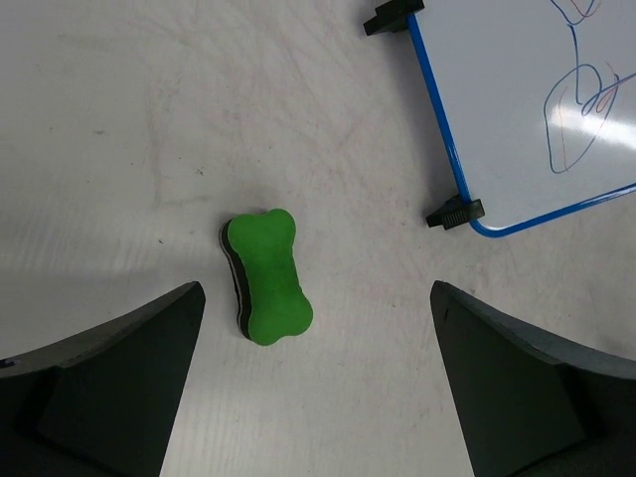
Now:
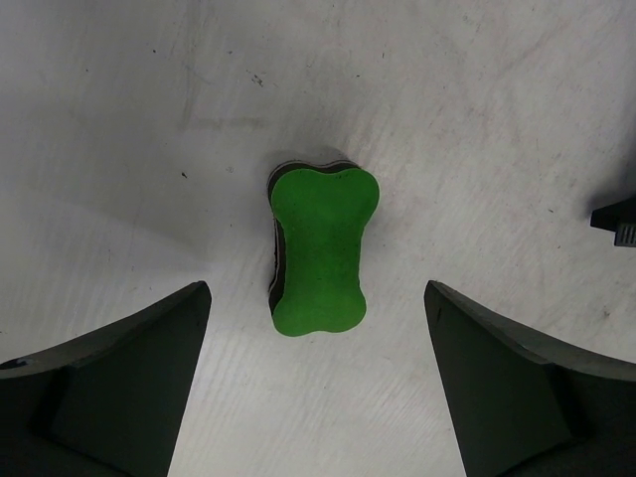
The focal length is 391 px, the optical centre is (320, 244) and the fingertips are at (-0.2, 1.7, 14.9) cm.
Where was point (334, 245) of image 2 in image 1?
[276, 262]
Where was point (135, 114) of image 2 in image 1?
[123, 204]
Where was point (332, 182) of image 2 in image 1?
[264, 219]
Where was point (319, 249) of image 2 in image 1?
[267, 267]
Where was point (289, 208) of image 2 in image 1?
[241, 241]
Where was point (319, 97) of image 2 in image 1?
[239, 177]
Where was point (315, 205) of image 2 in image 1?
[257, 235]
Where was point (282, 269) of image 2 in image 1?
[246, 291]
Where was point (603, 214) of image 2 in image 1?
[432, 216]
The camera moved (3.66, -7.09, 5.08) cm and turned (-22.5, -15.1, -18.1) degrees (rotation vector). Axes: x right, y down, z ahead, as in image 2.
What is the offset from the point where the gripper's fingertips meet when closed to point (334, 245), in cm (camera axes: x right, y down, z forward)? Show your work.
Same point in image 1: (276, 262)
Lens distortion: small
Without the rotation = (276, 262) rotated by (22.5, 15.1, 18.1) degrees = (402, 105)
Disparity in y = 105 - 245 = -140 px
Pixels from centre = 105 - 244 = -139 px
Depth = (focal length * move down - pixels from centre * move ahead) / disparity = (391 * (-7.09) - (-139) * 5.08) / (-140) = (-2772.19 - (-706.12)) / (-140) = -2066.07 / (-140) = 14.8 cm
Right of the camera = (x - centre x) * depth / focal length = (334 - 320) * 14.8 / 391 = 0.5 cm
Down from the camera = (y - centre y) * depth / focal length = (245 - 244) * 14.8 / 391 = 0.0 cm
From the fingertips = (right, down, depth) - fingertips = (0.5, 0.0, 14.8) - (-0.2, 1.7, 14.9) = (0.7, -1.7, -0.1) cm
Would closing now pinch that exact spot? maybe
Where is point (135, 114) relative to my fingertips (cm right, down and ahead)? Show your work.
Same point in image 1: (123, 204)
Lens distortion: small
Without the rotation = (123, 204) rotated by (22.5, 15.1, 18.1) degrees = (267, -3)
Disparity in x = 267 - 135 = 132 px
Pixels from centre = 267 - 320 = -53 px
Depth = (focal length * move right - pixels from centre * move ahead) / disparity = (391 * 3.66 - (-53) * 5.08) / 132 = (1431.06 - (-269.24)) / 132 = 1700.3 / 132 = 12.9 cm
Right of the camera = (x - centre x) * depth / focal length = (135 - 320) * 12.9 / 391 = -6.1 cm
Down from the camera = (y - centre y) * depth / focal length = (114 - 244) * 12.9 / 391 = -4.3 cm
From the fingertips = (right, down, depth) - fingertips = (-6.1, -4.3, 12.9) - (-0.2, 1.7, 14.9) = (-5.9, -6.0, -2.0) cm
Would closing now pinch that exact spot? no
